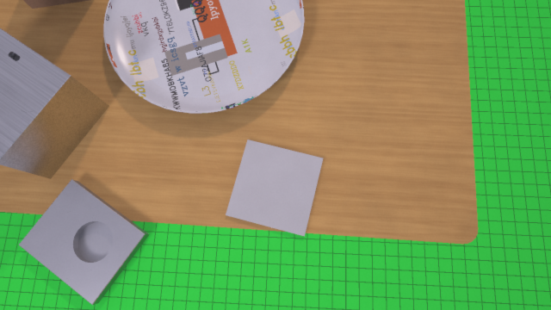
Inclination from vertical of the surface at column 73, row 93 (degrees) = 0
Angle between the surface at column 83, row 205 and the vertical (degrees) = 90
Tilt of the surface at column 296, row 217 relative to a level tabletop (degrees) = 0
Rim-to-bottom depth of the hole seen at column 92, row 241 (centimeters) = 0.9
